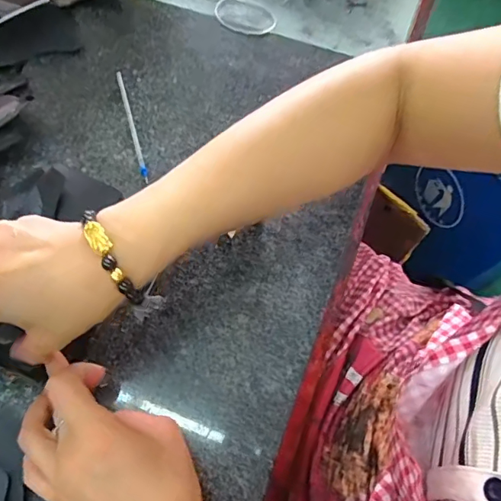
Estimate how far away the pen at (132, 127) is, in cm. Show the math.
Edge pixels: (118, 70), (147, 184)
Actual size across the line of sight ~ 10.5 cm
Size in pixels = sqrt((147 - 118)**2 + (184 - 70)**2) = 118 px
Focal length ~ 470 px
Depth = focal length * actual size / size in pixels = 470 * 10.5 / 118 = 41.8 cm
